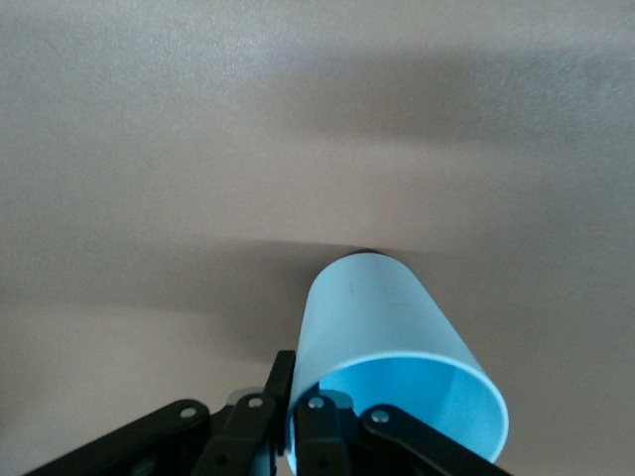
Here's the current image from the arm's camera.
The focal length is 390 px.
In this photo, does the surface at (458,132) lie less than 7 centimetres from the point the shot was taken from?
no

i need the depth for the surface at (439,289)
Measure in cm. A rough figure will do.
I'd estimate 20 centimetres.

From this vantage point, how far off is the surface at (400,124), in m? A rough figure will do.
Somewhere near 0.17 metres.

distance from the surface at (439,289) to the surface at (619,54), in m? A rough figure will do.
I get 0.12 metres.

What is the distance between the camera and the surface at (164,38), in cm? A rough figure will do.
Roughly 16 centimetres.

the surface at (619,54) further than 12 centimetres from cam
yes

